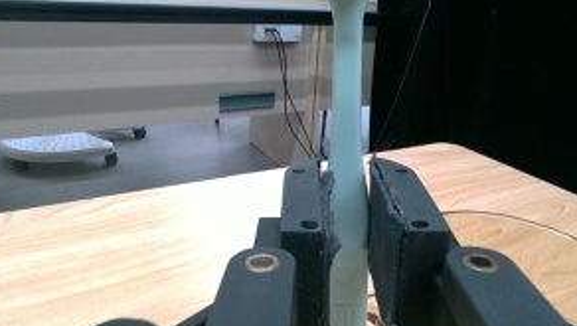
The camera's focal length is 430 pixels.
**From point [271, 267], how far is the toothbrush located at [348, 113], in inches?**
Roughly 1.9 inches.

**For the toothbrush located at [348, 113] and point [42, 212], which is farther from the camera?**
Point [42, 212] is the farther one.

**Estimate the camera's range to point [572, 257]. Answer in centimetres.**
Maybe 14.7 centimetres.

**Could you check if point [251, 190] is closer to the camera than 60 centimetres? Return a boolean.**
true

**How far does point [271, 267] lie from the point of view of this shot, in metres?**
Estimated at 0.070 metres.

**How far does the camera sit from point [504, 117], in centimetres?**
Point [504, 117] sits about 130.8 centimetres away.

